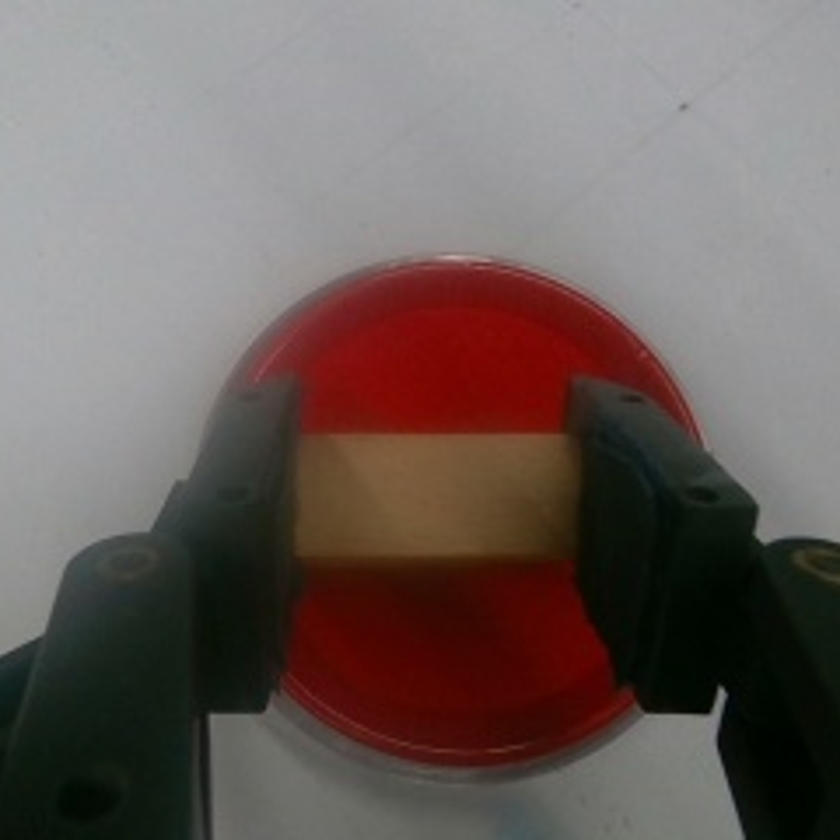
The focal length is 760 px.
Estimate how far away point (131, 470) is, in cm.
12.7
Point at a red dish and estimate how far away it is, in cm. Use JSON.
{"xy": [467, 351], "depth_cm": 12.0}
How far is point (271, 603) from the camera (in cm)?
7.3
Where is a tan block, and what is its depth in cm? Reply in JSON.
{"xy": [435, 495], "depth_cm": 8.5}
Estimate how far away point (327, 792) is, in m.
0.116
